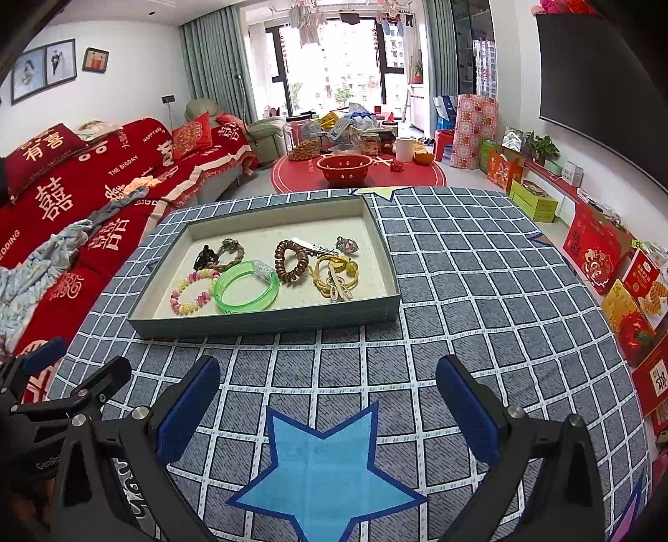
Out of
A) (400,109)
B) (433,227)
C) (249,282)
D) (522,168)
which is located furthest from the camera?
(400,109)

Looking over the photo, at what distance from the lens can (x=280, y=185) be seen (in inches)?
34.01

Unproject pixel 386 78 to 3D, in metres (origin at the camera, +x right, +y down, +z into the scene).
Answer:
(1.042, -3.649, 3.340)

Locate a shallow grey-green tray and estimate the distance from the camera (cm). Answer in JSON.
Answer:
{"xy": [266, 319], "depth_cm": 22.4}

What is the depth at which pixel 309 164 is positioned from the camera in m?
1.025

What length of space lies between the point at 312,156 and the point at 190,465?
1198 millimetres

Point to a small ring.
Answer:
(347,245)

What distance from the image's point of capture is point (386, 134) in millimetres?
1075

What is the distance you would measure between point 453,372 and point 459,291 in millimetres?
190

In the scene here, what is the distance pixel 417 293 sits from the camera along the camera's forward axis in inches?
10.20

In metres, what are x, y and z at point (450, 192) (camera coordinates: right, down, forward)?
(0.237, -0.178, 0.432)

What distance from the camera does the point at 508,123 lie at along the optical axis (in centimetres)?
169.8

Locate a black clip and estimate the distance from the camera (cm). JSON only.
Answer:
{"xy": [204, 259], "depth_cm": 32.2}

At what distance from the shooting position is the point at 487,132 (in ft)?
5.904

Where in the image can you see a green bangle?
[246, 287]

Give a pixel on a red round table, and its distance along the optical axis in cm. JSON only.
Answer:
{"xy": [408, 179], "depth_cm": 80.1}

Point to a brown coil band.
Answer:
(290,260)

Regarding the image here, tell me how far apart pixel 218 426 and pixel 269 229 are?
0.288 meters

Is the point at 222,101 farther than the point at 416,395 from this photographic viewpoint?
Yes

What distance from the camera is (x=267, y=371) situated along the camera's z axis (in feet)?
0.690

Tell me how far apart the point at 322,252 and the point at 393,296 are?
0.128 metres

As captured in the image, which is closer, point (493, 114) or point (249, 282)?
point (249, 282)

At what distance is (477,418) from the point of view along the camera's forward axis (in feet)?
0.214
